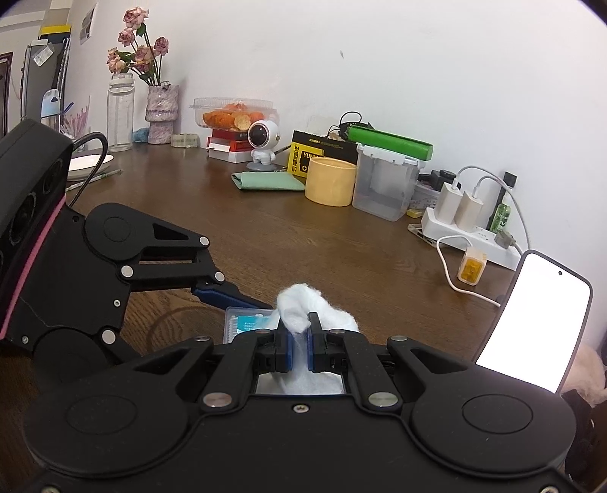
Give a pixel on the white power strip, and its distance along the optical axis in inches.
(474, 237), 16 inches
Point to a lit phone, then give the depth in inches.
(531, 322), 6 inches
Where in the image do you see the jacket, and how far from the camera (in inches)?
I can't tell, because I don't see any jacket.
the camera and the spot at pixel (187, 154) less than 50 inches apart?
yep
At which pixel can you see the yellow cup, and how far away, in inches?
(330, 181), 21 inches
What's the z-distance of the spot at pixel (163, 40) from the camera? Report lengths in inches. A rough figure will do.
The spot at pixel (163, 40) sits about 27 inches away.
